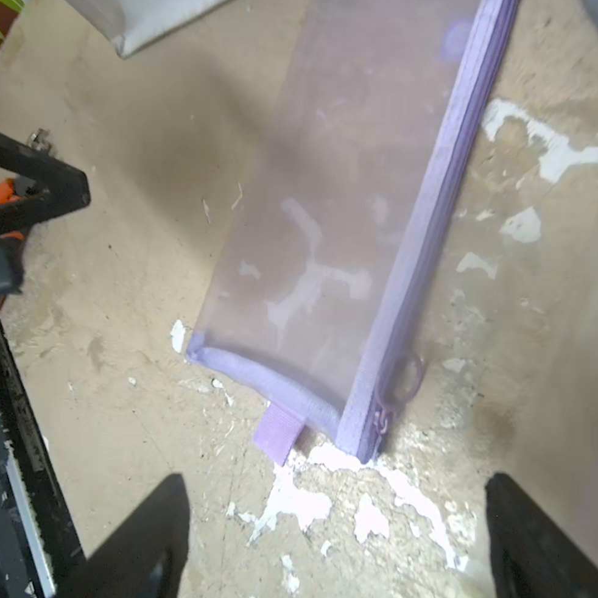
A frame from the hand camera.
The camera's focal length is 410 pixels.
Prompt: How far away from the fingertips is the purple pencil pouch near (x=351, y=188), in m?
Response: 0.142m away.

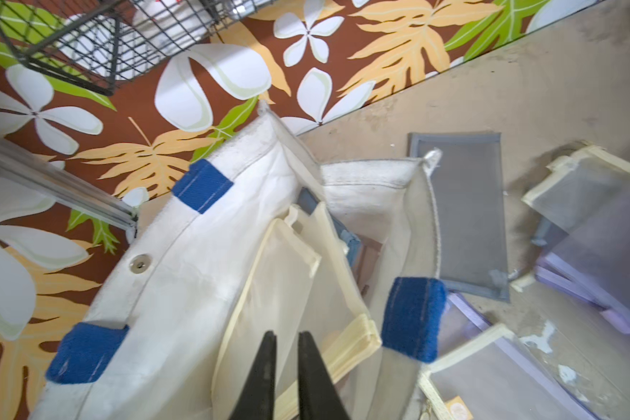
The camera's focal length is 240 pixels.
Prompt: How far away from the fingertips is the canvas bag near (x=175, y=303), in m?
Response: 0.174m away.

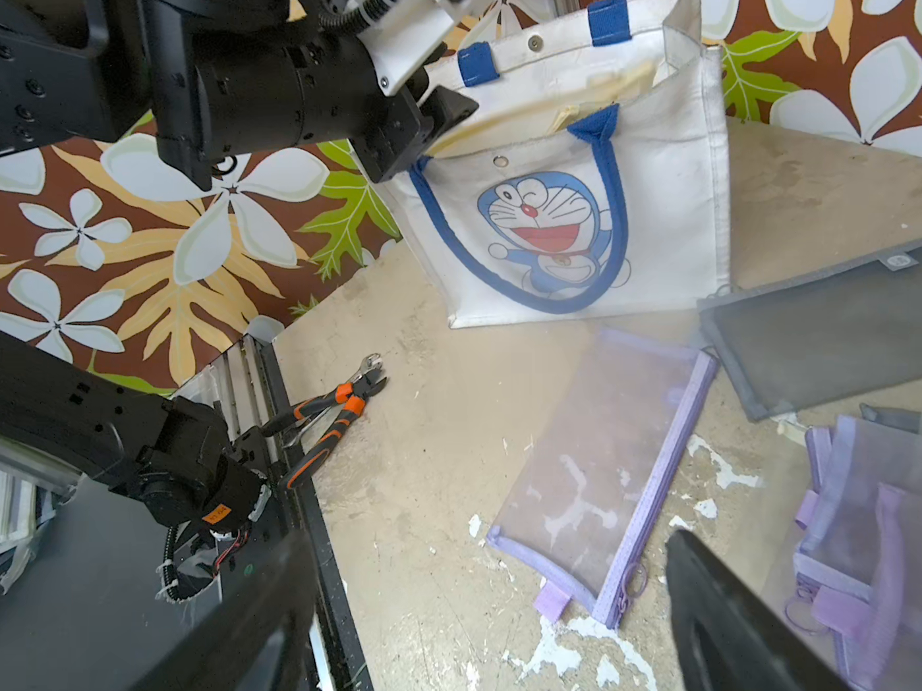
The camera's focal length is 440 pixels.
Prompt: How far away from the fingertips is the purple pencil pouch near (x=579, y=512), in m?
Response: 0.308m away.

